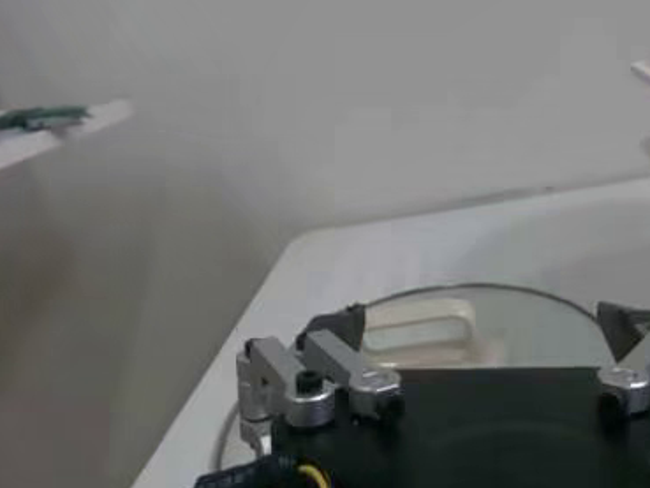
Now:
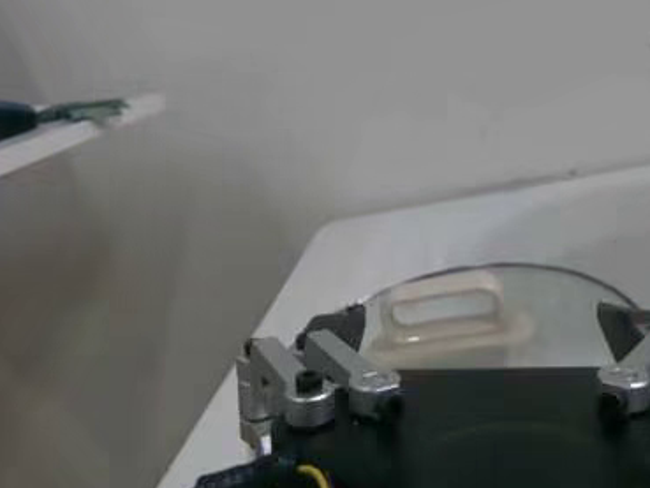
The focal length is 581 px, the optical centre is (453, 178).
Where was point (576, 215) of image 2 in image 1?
[552, 233]
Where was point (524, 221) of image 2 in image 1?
[498, 238]
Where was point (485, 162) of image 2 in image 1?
[461, 176]
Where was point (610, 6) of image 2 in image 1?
[589, 22]
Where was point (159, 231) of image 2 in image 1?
[125, 240]
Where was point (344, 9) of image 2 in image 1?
[320, 18]
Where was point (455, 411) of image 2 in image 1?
on the gripper
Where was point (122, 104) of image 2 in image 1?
[84, 114]
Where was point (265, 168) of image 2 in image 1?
[236, 178]
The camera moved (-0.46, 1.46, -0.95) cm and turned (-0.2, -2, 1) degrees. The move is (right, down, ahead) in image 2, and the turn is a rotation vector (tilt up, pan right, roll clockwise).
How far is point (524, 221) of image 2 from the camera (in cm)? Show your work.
In image 1: (498, 238)
Lens distortion: small
Without the rotation = (498, 238) rotated by (0.2, 2, -1) degrees = (519, 235)
Disparity in y = 235 − 221 = 14 px
Pixels from centre = 235 − 178 = 57 px
Depth = (focal length × move down − pixels from centre × move ahead) ÷ disparity = (581 × 1.46 − 57 × (-0.95)) ÷ 14 = (848.26 − (-54.15)) ÷ 14 = 902.41 ÷ 14 = 64.5 cm
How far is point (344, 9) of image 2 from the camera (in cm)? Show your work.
In image 1: (320, 18)
Lens distortion: small
Without the rotation = (320, 18) rotated by (0.2, 2, -1) degrees = (338, 19)
Disparity in y = 19 − 9 = 10 px
Pixels from centre = 19 − 178 = -159 px
Depth = (focal length × move down − pixels from centre × move ahead) ÷ disparity = (581 × 1.46 − (-159) × (-0.95)) ÷ 10 = (848.26 − 151.05) ÷ 10 = 697.21 ÷ 10 = 69.7 cm
